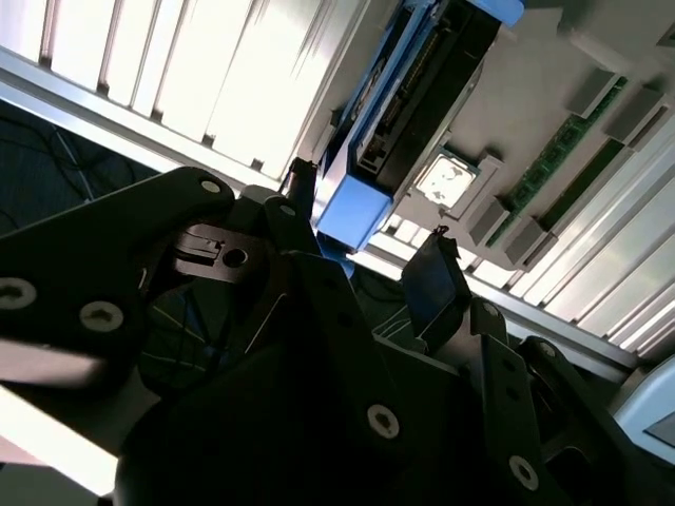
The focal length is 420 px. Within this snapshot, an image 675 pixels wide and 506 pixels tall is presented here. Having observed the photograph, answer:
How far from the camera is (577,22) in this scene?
14.1 cm

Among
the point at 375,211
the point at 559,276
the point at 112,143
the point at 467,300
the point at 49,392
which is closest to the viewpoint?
the point at 49,392

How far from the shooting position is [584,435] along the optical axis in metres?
0.094

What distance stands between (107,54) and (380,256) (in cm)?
24.9

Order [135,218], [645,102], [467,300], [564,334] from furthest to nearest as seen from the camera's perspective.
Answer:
1. [564,334]
2. [645,102]
3. [467,300]
4. [135,218]

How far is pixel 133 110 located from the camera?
0.299 m

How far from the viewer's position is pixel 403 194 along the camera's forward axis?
0.550 ft

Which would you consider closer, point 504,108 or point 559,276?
point 504,108

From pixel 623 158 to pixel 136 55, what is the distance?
357 mm

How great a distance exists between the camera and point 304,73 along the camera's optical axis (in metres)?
0.282

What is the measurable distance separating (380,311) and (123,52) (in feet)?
3.957

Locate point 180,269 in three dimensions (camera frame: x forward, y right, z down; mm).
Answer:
(97, -36, 4)

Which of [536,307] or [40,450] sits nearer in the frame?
[40,450]

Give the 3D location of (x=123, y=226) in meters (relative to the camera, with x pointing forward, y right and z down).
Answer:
(0.079, -0.040, -0.005)

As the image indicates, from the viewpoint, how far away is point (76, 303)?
6.1 centimetres

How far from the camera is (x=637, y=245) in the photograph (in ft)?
1.121

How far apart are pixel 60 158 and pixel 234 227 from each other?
4.247 ft

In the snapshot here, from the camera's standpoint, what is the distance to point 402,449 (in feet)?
0.203

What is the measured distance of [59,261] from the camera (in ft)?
0.216

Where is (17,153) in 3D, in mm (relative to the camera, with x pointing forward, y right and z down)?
(1132, -874, -268)

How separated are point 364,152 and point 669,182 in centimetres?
29.2

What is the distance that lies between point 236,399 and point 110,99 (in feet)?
0.989

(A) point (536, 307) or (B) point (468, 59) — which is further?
(A) point (536, 307)
